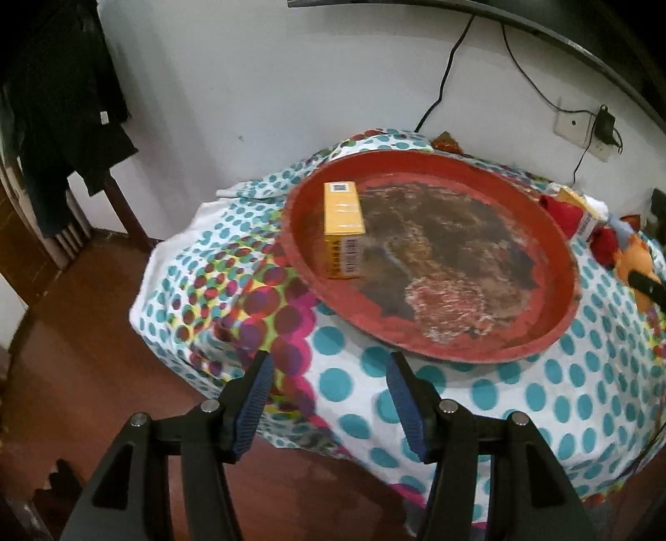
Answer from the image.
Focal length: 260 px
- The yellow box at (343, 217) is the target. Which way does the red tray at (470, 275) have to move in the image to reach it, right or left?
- Left.
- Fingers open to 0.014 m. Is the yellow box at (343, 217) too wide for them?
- Yes.
